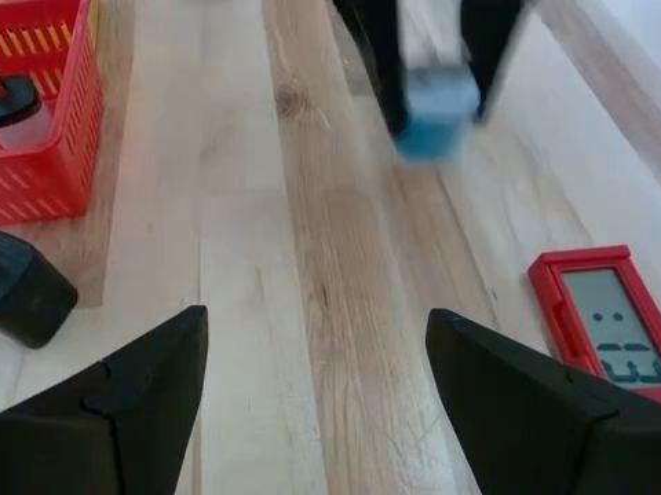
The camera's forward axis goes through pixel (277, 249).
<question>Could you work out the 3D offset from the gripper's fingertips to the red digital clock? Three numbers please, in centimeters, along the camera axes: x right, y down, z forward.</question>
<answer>(11.2, 1.2, 5.4)</answer>
